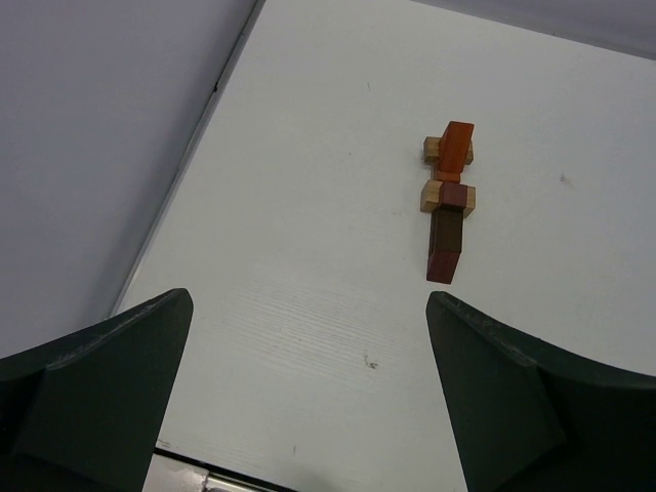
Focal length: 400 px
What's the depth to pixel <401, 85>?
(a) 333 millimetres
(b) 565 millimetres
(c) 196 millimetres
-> b
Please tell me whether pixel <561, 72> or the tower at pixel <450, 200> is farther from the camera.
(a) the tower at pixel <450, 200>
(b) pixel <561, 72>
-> b
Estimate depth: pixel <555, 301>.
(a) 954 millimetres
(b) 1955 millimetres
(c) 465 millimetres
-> c
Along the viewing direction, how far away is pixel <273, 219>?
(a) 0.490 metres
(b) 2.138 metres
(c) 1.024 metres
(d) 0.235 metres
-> a
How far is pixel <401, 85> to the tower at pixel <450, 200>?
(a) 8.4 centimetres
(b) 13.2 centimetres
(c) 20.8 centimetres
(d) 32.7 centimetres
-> c
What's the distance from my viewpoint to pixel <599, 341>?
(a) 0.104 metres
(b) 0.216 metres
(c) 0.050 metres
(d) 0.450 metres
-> d
